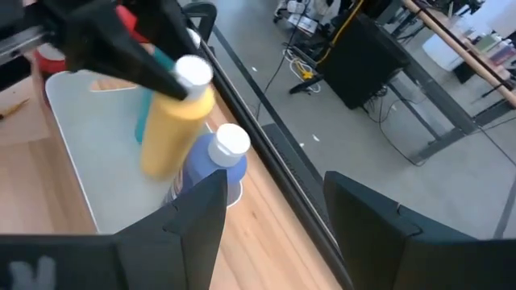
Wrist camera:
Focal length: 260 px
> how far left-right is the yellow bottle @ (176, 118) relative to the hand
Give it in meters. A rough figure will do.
For the yellow bottle @ (176, 118): 0.07 m to the left.
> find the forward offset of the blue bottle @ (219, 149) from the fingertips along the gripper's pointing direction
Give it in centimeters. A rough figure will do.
Close to 8 cm.
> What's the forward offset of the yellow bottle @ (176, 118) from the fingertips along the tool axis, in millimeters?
100 mm or so.
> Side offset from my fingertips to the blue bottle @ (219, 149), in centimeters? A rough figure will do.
I'd say 4 cm to the left.
